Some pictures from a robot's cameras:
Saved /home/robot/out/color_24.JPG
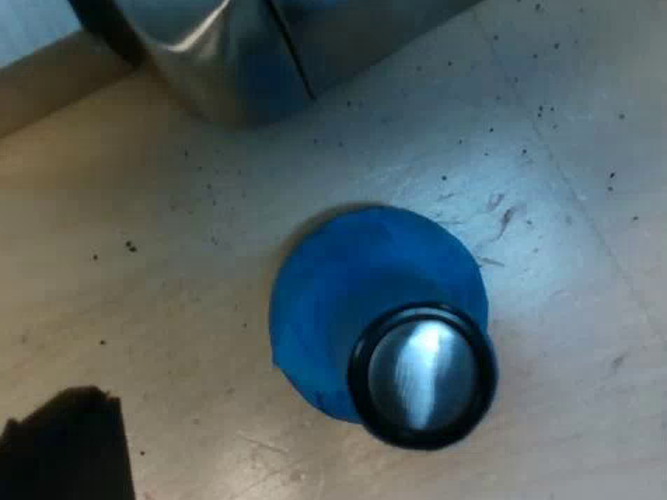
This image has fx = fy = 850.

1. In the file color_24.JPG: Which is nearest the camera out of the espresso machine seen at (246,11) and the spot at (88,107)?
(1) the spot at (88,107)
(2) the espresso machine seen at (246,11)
(2)
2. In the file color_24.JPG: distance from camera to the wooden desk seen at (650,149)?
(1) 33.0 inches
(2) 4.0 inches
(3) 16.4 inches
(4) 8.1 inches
(4)
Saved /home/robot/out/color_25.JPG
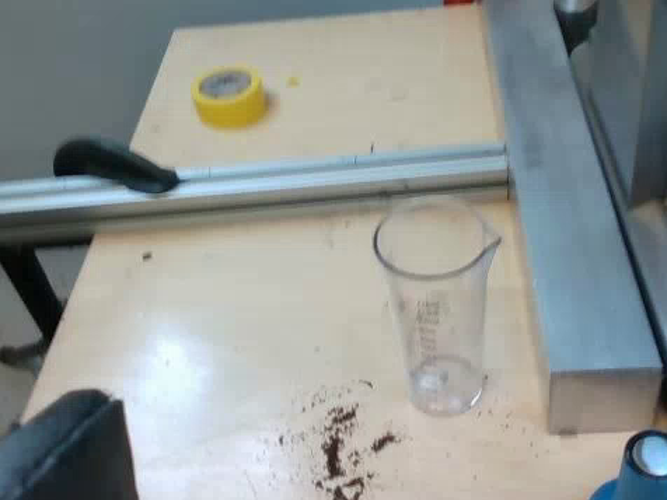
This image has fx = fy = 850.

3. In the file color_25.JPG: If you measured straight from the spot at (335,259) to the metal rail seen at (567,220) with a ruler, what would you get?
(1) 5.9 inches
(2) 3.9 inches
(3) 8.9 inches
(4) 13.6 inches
(1)
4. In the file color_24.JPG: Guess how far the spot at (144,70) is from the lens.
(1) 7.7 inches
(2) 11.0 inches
(1)
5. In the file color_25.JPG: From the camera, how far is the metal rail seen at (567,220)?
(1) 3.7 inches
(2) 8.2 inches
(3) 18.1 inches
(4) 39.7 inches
(3)
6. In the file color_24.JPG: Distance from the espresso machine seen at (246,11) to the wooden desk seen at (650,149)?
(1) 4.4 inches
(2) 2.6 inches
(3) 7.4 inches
(1)
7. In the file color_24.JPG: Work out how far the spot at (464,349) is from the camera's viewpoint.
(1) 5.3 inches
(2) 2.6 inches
(1)
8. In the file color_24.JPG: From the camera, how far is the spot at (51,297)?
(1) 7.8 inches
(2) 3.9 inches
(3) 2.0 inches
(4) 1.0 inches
(1)
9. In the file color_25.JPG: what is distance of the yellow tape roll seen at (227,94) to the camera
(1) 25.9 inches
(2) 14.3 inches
(1)
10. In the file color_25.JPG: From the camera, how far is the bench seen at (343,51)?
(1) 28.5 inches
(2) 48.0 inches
(1)
